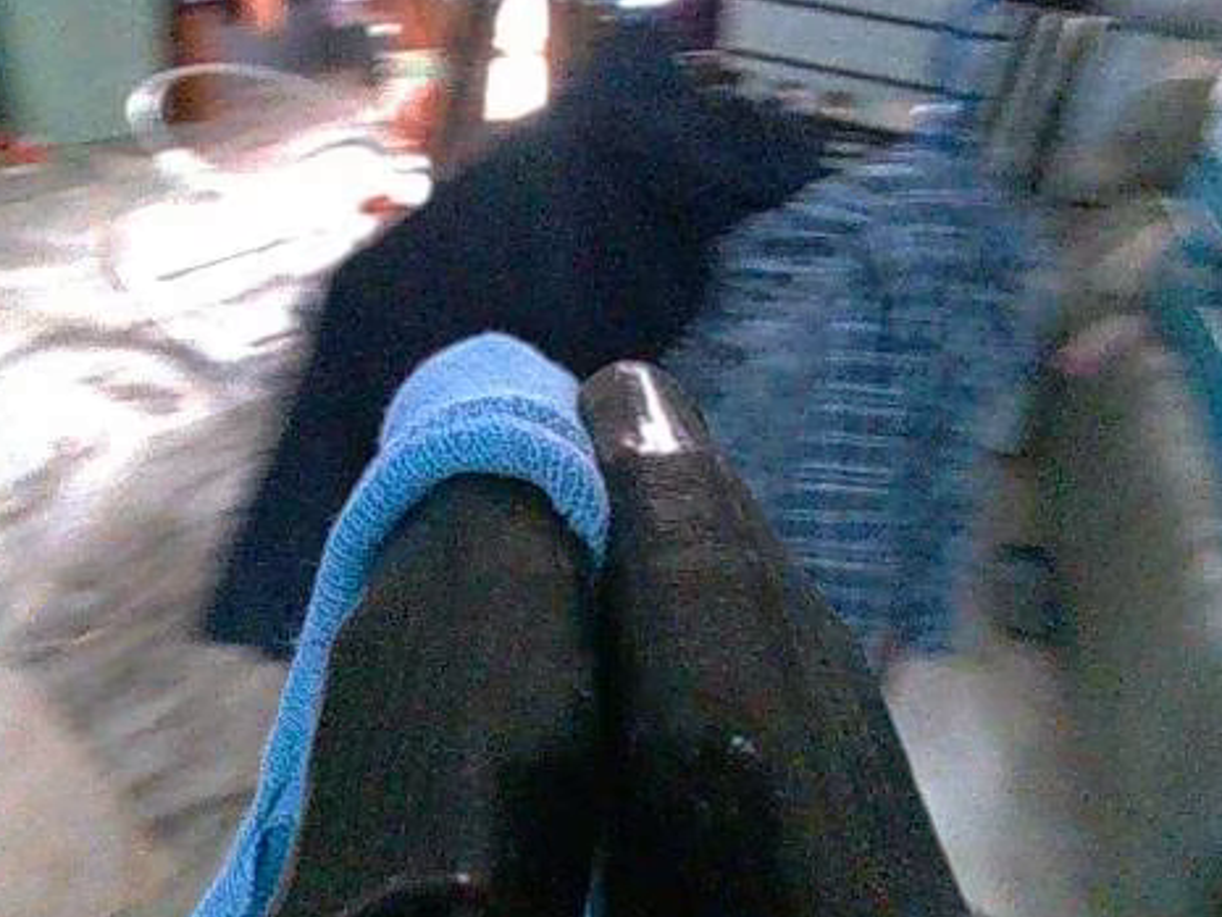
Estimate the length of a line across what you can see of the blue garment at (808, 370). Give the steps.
Physical span ≈ 14.9 cm
Edges: (688, 334), (984, 424)
Span in pixels = √((984 − 688)² + (424 − 334)²) = 309 px
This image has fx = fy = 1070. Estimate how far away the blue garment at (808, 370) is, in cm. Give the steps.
Depth = focal length × physical span ÷ span in pixels = 1070 × 14.9 ÷ 309 = 51.6 cm
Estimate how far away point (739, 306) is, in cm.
49.2
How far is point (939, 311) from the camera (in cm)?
48.7
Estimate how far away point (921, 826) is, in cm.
6.2
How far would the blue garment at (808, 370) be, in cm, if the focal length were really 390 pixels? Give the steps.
Depth = focal length × physical span ÷ span in pixels = 390 × 14.9 ÷ 309 = 18.8 cm
